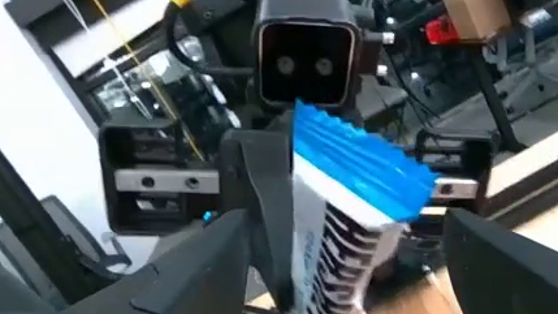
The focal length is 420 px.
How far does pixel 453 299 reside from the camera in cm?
51.3

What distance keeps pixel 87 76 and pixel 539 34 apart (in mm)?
3450

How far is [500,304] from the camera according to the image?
7.7cm

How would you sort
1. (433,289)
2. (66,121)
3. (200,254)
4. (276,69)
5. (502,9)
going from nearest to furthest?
(200,254) → (276,69) → (433,289) → (502,9) → (66,121)

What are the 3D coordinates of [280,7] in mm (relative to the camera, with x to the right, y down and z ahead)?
(1, -69, 195)

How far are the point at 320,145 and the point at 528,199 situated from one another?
601 mm

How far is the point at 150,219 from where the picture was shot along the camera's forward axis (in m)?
0.21

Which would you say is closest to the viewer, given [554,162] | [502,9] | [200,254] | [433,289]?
[200,254]

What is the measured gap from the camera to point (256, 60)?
0.20 meters

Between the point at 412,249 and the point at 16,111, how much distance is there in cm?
335.9

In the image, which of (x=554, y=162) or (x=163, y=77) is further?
(x=163, y=77)

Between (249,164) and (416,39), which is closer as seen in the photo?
(249,164)

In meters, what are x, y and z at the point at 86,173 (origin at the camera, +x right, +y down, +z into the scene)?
(-1.454, 0.128, 3.326)

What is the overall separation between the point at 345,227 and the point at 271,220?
0.06m

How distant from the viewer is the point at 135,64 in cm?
349.9

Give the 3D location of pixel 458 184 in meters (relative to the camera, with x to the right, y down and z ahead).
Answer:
(0.088, 0.013, 0.200)

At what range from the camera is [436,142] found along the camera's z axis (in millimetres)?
207

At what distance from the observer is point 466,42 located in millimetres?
2258

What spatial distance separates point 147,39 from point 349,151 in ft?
11.95

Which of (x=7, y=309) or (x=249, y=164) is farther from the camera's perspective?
(x=7, y=309)

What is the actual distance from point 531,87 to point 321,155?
3.48m

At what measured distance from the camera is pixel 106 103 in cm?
357.1

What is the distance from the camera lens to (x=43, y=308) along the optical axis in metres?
1.77
